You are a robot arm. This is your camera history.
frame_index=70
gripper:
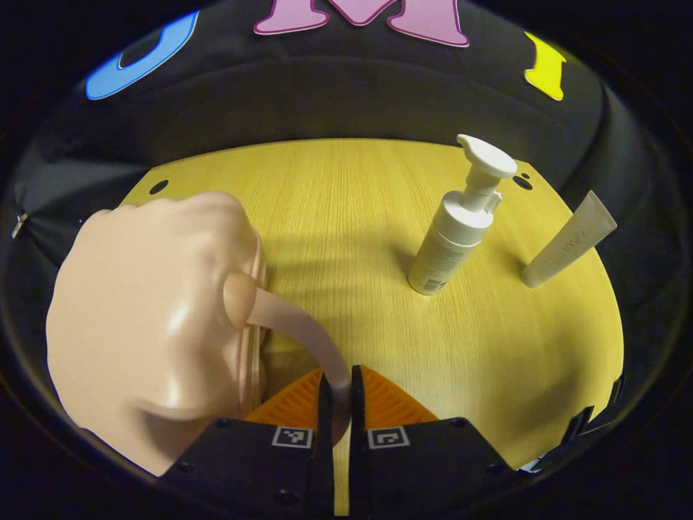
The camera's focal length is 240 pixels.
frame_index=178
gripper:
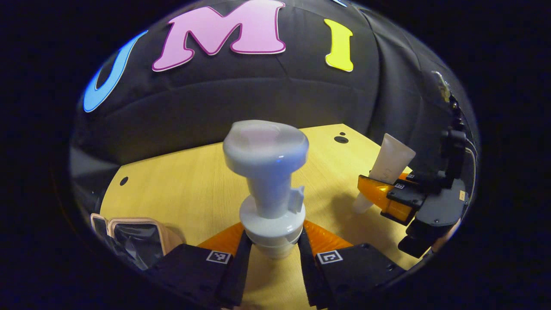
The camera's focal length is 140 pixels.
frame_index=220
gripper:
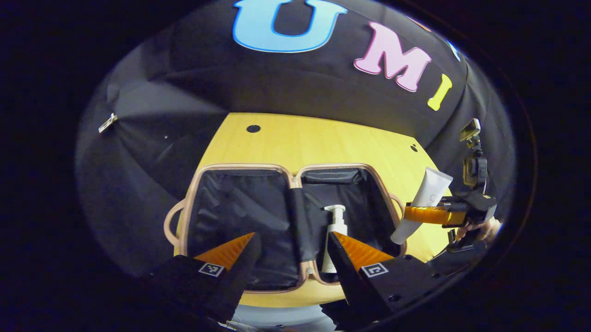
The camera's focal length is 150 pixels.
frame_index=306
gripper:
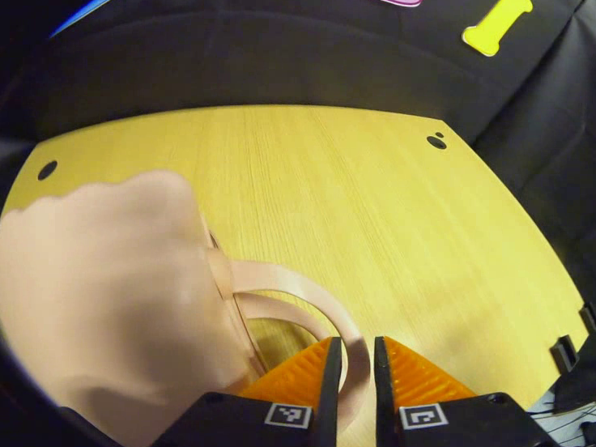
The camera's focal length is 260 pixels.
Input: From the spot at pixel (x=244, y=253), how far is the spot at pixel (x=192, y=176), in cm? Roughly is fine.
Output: The straight-line distance between the spot at pixel (x=244, y=253) and the spot at pixel (x=192, y=176) is 17 centimetres.
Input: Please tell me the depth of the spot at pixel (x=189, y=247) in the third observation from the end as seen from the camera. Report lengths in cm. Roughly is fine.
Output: The camera is separated from the spot at pixel (x=189, y=247) in the third observation from the end by 6 centimetres.
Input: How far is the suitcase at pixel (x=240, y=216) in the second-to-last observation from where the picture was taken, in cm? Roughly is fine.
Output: The suitcase at pixel (x=240, y=216) in the second-to-last observation is at a depth of 30 centimetres.
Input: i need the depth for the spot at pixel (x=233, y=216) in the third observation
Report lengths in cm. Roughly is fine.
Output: The range from the camera to the spot at pixel (x=233, y=216) in the third observation is 30 centimetres.
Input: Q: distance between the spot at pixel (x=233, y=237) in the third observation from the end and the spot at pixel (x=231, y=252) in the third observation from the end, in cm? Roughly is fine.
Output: The estimated distance from the spot at pixel (x=231, y=252) in the third observation from the end to the spot at pixel (x=233, y=237) in the third observation from the end is 2 centimetres.
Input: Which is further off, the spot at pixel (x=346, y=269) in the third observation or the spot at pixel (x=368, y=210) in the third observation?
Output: Of the spot at pixel (x=346, y=269) in the third observation and the spot at pixel (x=368, y=210) in the third observation, the one farther from the camera is the spot at pixel (x=368, y=210) in the third observation.
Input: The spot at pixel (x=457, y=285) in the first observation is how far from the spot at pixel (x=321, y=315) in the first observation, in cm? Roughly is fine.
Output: The distance of the spot at pixel (x=321, y=315) in the first observation from the spot at pixel (x=457, y=285) in the first observation is about 17 centimetres.
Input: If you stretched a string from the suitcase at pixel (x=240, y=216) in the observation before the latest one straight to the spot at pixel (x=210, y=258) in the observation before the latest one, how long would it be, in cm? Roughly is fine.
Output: A straight line from the suitcase at pixel (x=240, y=216) in the observation before the latest one to the spot at pixel (x=210, y=258) in the observation before the latest one would be 24 centimetres long.
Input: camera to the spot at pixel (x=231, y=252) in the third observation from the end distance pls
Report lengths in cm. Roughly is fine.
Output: The spot at pixel (x=231, y=252) in the third observation from the end sits 7 centimetres from the camera.
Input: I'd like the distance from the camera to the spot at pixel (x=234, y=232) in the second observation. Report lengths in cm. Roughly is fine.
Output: The estimated depth of the spot at pixel (x=234, y=232) in the second observation from the camera is 10 centimetres.
